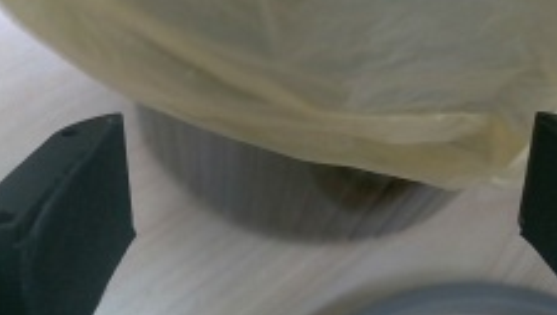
Work out how far the spot at x=65, y=68 is from the spot at x=21, y=177. Answer in centimeters. A rough figure will do. 19 cm.
How far is the spot at x=424, y=291 from me, looking through this camera, in centimeters? A rough figure will do. 22 cm.
i need the depth for the spot at x=543, y=172
Answer in centimeters. A rough figure will do. 10 cm.
Quick sanity check: the spot at x=21, y=177 more than 4.2 cm out from the camera? True or false? True.
Where along the depth axis is the spot at x=233, y=147, counting from the camera, in centimeters? A rough figure will do. 24 cm.
How much distance separates the camera from the spot at x=82, y=182, in centimeters? A rough figure will do. 8 cm.
